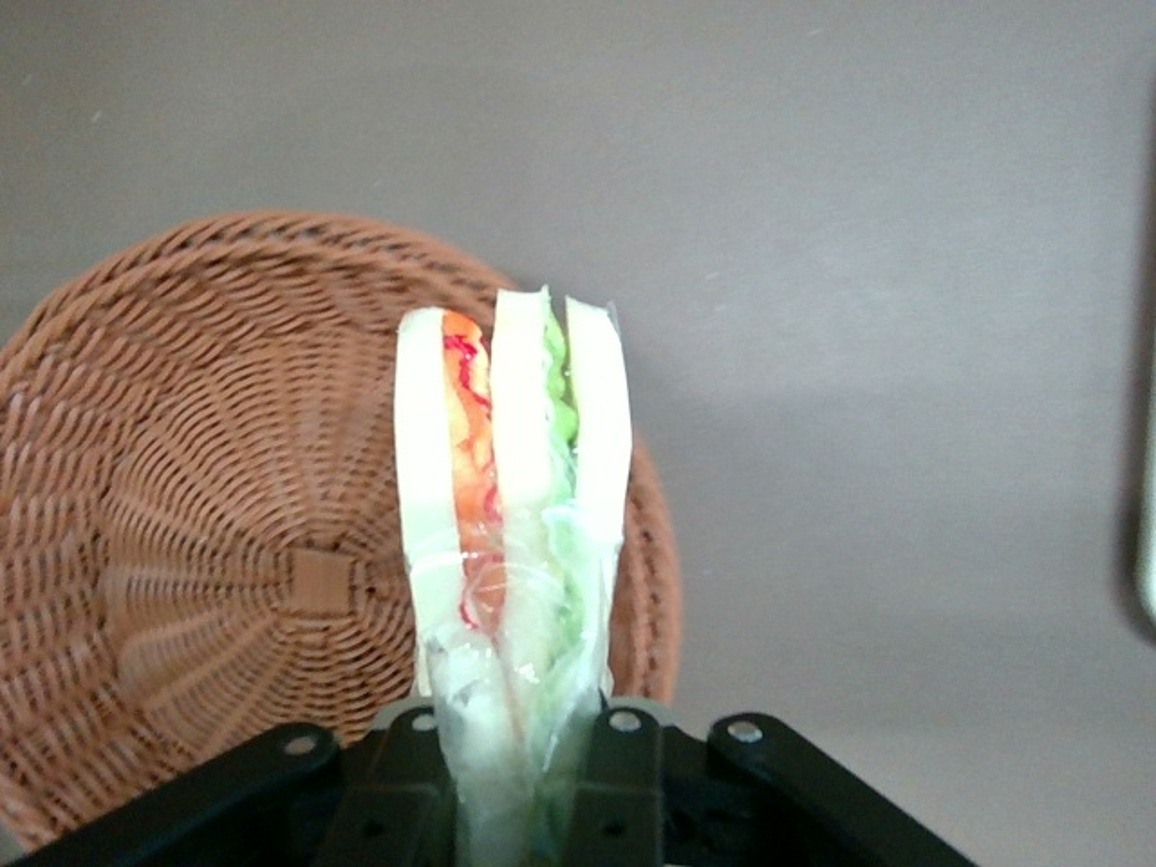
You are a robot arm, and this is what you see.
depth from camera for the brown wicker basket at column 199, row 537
11.9 inches.
